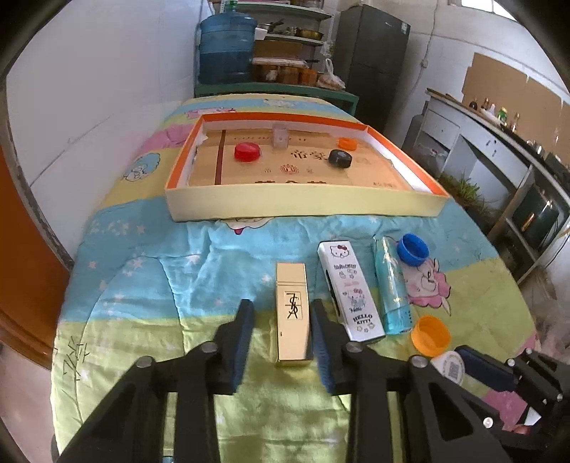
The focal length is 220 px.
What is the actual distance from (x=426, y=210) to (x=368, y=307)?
6.52 inches

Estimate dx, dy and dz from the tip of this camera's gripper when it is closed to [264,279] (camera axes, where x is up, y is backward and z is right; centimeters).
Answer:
(1.5, -1.3, -1.2)

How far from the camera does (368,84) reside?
1513 millimetres

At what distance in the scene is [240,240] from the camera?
159 millimetres

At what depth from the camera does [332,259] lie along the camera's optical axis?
148mm

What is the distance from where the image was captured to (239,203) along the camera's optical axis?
6.44 inches

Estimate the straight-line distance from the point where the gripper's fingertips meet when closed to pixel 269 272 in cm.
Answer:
2.6

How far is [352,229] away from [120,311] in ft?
0.63

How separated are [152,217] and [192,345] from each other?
0.393ft

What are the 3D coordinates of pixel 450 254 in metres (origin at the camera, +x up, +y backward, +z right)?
(-0.006, -0.184, 0.180)

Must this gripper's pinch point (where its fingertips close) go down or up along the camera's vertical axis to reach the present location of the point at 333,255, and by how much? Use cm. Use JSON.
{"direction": "up", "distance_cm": 3.0}

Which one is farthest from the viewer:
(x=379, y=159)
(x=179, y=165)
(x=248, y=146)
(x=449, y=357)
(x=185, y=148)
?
(x=379, y=159)

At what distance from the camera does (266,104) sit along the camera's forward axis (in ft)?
1.60

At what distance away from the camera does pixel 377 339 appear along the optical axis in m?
0.11

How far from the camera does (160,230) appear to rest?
0.16 metres

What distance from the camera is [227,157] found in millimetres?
236

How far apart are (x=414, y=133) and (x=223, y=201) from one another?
181.2 centimetres

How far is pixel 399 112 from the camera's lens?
1735mm

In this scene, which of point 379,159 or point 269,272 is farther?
point 379,159

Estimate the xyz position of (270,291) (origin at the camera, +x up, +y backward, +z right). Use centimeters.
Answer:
(-2.7, -13.8, -0.7)

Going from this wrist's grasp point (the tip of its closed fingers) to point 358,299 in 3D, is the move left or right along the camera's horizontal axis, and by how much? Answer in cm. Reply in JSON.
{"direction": "right", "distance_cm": 4.8}

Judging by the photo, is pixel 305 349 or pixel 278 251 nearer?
pixel 305 349

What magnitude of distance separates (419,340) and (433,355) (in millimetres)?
16

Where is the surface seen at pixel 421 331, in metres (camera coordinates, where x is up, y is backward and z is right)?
(-0.056, -0.119, 0.095)

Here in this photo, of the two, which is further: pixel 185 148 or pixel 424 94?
pixel 424 94

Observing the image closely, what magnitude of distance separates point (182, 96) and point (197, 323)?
0.75 metres

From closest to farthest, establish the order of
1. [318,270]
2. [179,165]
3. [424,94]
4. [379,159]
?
1. [318,270]
2. [179,165]
3. [379,159]
4. [424,94]
